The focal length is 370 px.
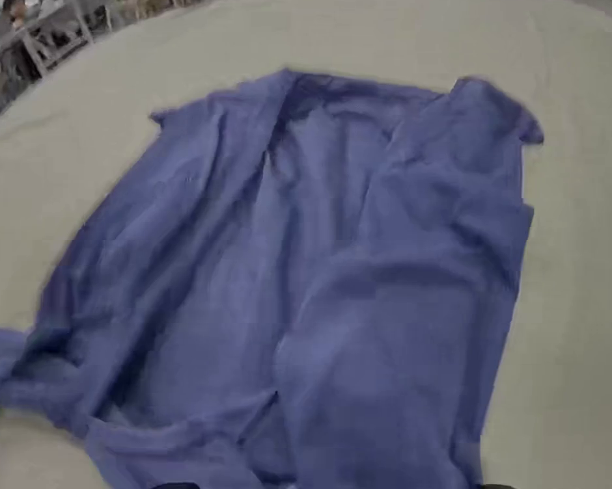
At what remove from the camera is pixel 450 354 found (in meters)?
0.18

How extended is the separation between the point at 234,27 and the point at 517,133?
2.297 ft

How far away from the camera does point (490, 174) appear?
266 millimetres

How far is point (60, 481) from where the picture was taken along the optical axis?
0.17 metres

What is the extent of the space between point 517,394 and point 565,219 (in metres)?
0.15

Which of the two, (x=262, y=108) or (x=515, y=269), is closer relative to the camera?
(x=515, y=269)

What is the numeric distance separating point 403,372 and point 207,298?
0.14 m

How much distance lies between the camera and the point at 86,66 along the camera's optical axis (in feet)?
3.10

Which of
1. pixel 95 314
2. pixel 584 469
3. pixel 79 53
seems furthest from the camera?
pixel 79 53

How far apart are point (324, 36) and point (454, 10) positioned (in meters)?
0.32

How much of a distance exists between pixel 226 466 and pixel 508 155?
1.021 feet

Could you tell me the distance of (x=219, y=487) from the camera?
6.21 inches

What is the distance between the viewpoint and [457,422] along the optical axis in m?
0.16

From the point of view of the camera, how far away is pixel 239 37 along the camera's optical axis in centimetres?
68.6

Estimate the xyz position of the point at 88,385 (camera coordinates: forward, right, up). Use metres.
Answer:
(0.206, -0.147, -0.085)

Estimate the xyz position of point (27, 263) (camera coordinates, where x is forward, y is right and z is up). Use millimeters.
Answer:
(326, -296, -3)

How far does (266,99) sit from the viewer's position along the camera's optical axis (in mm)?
350

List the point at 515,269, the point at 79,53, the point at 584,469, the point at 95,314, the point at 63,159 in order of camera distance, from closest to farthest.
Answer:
the point at 584,469 → the point at 515,269 → the point at 95,314 → the point at 63,159 → the point at 79,53

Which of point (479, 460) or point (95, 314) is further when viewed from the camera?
point (95, 314)

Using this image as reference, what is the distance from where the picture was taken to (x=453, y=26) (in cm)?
58.0

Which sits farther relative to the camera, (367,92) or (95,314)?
(367,92)

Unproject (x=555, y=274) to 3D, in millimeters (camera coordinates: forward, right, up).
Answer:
(207, 163, -12)

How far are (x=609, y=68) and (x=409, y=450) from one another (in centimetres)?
67.4
